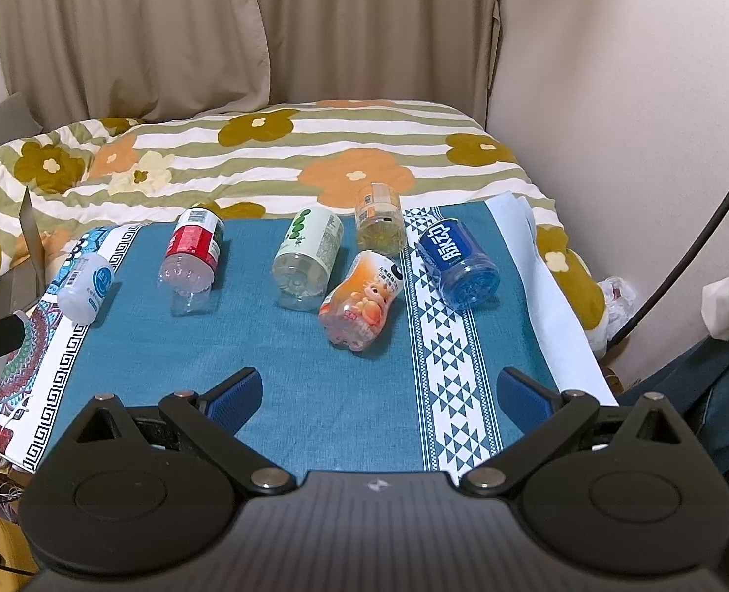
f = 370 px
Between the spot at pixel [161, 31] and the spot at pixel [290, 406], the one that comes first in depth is the spot at pixel [290, 406].
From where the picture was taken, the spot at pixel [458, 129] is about 1.01 m away.
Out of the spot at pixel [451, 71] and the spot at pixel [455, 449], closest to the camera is the spot at pixel [455, 449].
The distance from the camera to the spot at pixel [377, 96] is 1.18 m.
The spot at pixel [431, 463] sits 0.28 m from the camera.
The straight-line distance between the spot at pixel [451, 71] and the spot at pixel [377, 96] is 0.28 m.
